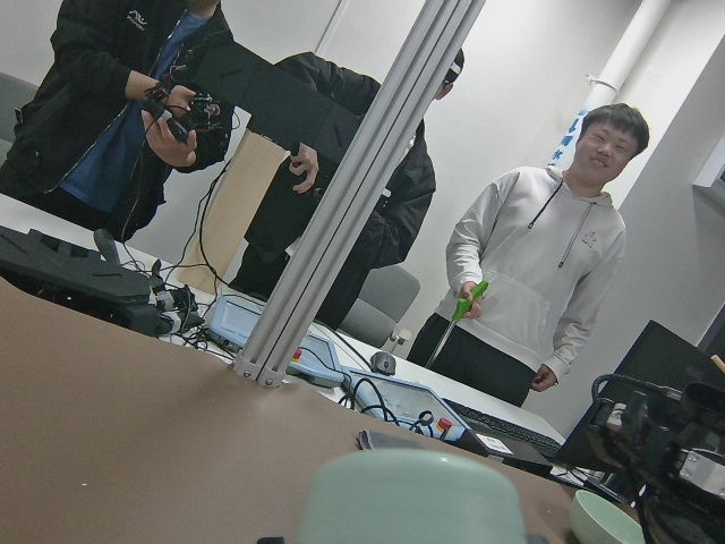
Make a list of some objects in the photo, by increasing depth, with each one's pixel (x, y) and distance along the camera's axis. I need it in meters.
1. light green cup: [386, 495], 0.168 m
2. aluminum profile post: [421, 62], 0.657 m
3. black keyboard: [518, 434], 1.410 m
4. black computer mouse: [383, 363], 1.416 m

